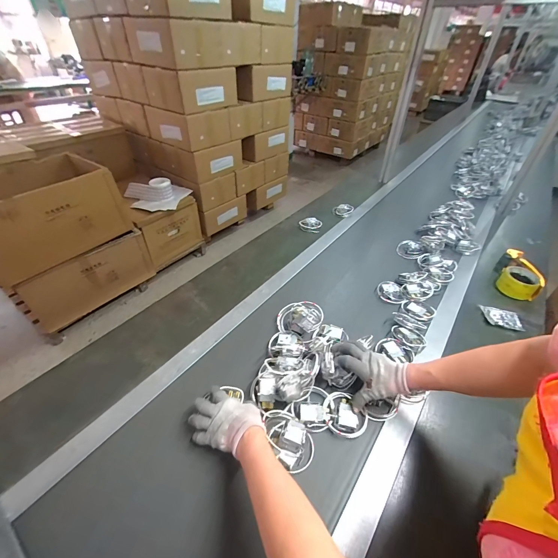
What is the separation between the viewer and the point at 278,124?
246.2 centimetres

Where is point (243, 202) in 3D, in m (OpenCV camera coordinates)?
(-0.294, -0.633, 2.332)

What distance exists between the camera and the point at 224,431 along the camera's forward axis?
1.512 ft

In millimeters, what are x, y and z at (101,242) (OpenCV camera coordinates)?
(-917, -191, 1455)

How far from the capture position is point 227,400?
1.652ft

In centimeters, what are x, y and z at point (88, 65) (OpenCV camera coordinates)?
(-136.3, -152.7, 201.3)

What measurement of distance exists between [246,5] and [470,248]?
1.969 meters

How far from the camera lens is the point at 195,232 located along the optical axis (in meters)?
2.056

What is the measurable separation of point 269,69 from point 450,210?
1799 mm

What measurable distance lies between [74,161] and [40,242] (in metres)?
0.521

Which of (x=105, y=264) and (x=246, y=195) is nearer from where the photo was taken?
(x=105, y=264)

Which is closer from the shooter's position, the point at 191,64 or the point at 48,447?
the point at 48,447

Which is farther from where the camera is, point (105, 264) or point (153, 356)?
point (105, 264)

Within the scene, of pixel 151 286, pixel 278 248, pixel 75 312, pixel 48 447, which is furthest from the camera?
pixel 151 286

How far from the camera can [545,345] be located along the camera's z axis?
38.1 centimetres

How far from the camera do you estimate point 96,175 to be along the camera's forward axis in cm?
133.5

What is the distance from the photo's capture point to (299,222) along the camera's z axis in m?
1.097

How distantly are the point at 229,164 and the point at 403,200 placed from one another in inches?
48.68

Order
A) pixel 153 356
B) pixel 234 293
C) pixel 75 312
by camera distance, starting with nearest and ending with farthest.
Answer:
pixel 153 356
pixel 234 293
pixel 75 312

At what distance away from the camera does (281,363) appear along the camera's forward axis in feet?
1.888

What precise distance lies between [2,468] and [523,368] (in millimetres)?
816

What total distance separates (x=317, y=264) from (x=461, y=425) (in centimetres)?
54.4

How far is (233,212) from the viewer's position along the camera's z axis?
2.276 m
